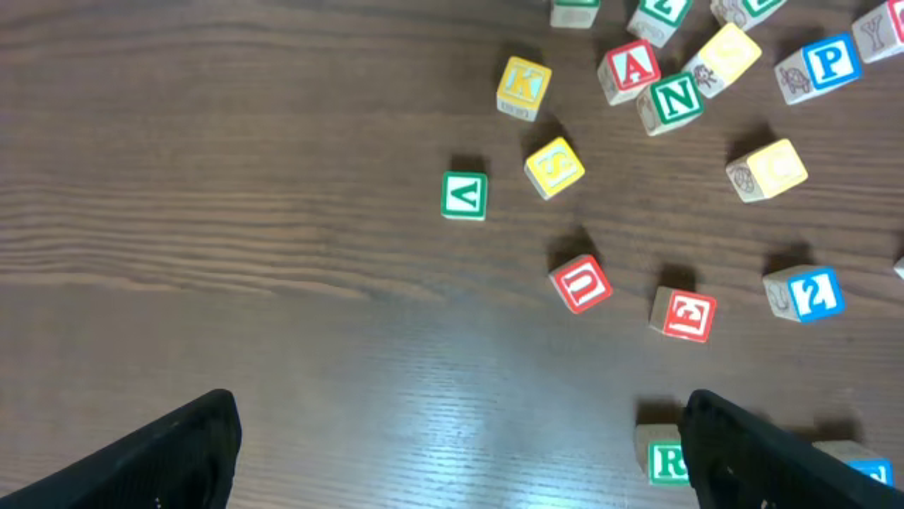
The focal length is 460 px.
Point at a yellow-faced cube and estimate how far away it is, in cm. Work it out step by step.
Pixel: (519, 94)
Endpoints: (500, 81), (543, 96)
Size in the image = sqrt((543 - 500)^2 + (96 - 81)^2) = 46 px
True size ≈ 3.1 cm
Depth = focal length * true size / size in the image = 460 * 3.1 / 46 = 31.0 cm
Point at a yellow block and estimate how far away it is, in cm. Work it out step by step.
Pixel: (729, 54)
Endpoints: (713, 70), (747, 36)
Size in the image = sqrt((747 - 713)^2 + (70 - 36)^2) = 48 px
True size ≈ 3.1 cm
Depth = focal length * true size / size in the image = 460 * 3.1 / 48 = 29.7 cm
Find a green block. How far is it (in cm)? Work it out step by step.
Pixel: (462, 184)
Endpoints: (463, 218), (465, 173)
Size in the image = sqrt((465 - 463)^2 + (218 - 173)^2) = 45 px
True size ≈ 3.1 cm
Depth = focal length * true size / size in the image = 460 * 3.1 / 45 = 31.7 cm
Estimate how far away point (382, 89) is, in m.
0.354
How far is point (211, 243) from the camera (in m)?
0.368
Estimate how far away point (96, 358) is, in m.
0.378
